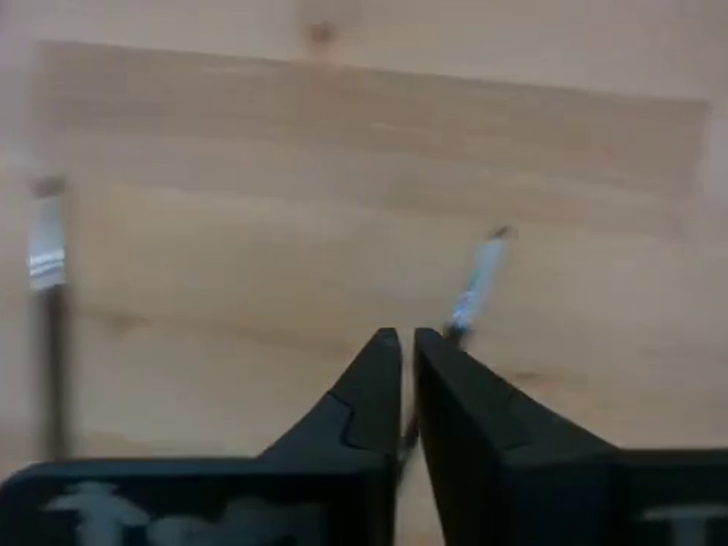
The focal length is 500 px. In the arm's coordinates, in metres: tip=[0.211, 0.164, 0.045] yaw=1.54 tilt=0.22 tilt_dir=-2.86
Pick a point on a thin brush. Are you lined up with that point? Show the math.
Thin brush: at (475, 288)
Going straight down, the gripper lands at: (411, 300)
Gap right in the picture ≈ 0.022 m
Gap up in the picture ≈ 0.004 m
Picture right, in the arm's axes = (cos(yaw), sin(yaw)) = (cos(1.54), sin(1.54)) = (0.031, 1.000)
Picture up, in the arm's axes = (-sin(yaw), cos(yaw)) = (-1.000, 0.031)
Move = gap right × picture right + gap up × picture up = 0.022 × (0.031, 1.000) + 0.004 × (-1.000, 0.031) = (-0.003, 0.022) m
Target = tip + move = (0.211, 0.164) + (-0.003, 0.022) = (0.208, 0.186) m
Length of the move = √((-0.003)² + 0.022²) = 0.022 m
Lined up (within 0.02 m)? 0.022 ≥ 0.02, so no
